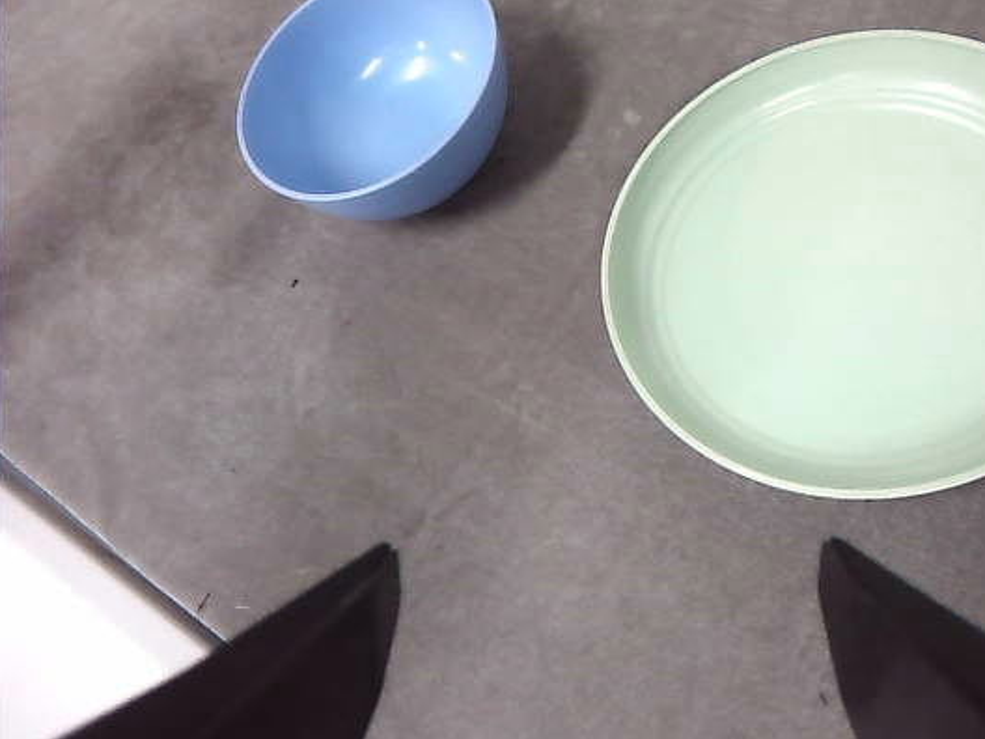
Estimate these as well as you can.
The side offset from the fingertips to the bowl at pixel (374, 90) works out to twelve centimetres to the left.
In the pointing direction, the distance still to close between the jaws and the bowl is thirty-six centimetres.
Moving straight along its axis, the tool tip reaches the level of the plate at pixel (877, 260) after twenty-three centimetres.
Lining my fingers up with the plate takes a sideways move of eleven centimetres to the right.
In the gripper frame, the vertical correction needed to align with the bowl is five centimetres up.
